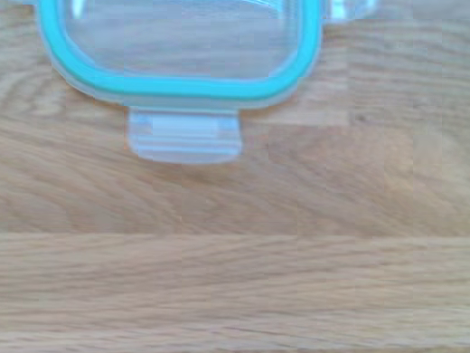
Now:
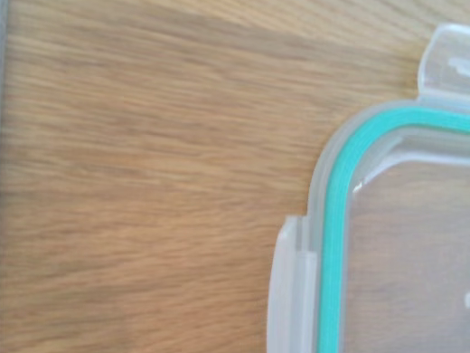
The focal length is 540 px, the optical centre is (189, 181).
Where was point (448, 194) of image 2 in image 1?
out of view
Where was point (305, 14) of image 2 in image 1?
out of view
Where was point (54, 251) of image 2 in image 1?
out of view
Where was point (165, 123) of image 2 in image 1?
out of view
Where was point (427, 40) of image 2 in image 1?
out of view
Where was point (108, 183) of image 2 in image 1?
out of view
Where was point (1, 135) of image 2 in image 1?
out of view
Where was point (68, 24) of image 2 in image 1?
out of view
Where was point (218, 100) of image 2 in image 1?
out of view
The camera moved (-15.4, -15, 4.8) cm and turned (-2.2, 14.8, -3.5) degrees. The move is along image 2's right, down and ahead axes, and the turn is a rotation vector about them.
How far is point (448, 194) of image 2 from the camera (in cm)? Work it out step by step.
Same point in image 1: out of view, so can't triangulate
Depth by eye ≈ 19.4 cm
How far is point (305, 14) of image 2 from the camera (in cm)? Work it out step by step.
Same point in image 1: out of view, so can't triangulate
Depth by eye ≈ 17.2 cm
